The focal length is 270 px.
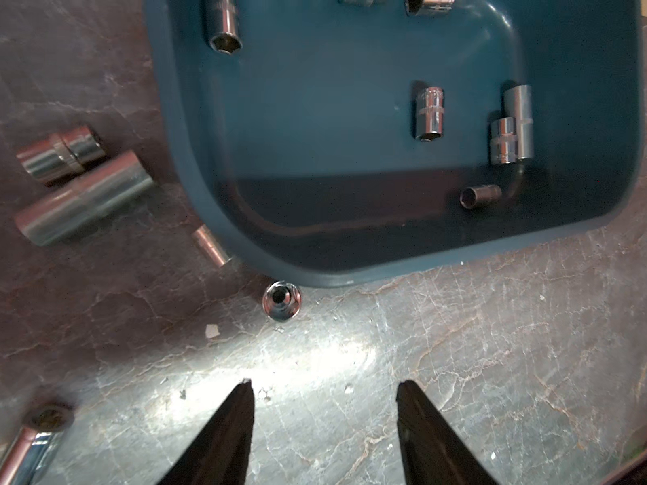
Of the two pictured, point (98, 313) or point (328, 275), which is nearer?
point (328, 275)

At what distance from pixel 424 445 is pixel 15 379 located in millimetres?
161

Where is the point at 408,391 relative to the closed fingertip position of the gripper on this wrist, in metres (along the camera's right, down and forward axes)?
(0.026, -0.005, -0.009)

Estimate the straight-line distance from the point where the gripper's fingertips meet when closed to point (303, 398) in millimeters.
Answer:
73

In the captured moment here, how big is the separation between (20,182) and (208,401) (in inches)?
4.84

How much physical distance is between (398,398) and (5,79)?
193 millimetres

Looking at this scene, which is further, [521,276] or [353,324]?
[521,276]

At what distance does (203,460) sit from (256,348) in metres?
0.086

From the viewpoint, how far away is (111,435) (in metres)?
0.127

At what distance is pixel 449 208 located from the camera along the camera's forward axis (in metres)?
0.188

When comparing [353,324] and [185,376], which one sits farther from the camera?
[353,324]

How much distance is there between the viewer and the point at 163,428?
0.134 meters

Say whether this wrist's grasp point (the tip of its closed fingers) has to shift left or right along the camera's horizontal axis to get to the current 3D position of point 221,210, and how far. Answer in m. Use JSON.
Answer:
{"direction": "left", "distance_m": 0.030}

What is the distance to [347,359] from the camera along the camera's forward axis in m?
0.168

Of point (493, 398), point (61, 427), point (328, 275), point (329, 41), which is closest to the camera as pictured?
point (328, 275)

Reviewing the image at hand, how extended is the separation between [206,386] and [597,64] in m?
0.297

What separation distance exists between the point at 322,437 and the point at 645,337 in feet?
1.228

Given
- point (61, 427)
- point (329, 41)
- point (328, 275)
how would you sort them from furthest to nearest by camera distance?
point (329, 41) → point (61, 427) → point (328, 275)

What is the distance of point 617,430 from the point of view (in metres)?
0.278

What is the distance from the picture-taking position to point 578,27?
0.176 metres

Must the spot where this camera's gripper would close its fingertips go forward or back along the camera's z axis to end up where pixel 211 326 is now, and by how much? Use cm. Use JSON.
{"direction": "forward", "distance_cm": 4.5}

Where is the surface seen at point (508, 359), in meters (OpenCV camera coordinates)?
(0.149, 0.088, 0.218)

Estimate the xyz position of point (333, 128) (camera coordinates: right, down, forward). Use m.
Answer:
(0.006, -0.062, 0.157)

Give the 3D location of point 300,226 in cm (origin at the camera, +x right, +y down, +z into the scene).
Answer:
(-1.3, -0.9, 15.1)

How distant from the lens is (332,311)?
16.3 centimetres

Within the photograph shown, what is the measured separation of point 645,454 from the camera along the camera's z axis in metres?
0.300

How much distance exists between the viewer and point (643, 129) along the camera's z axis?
15.6cm
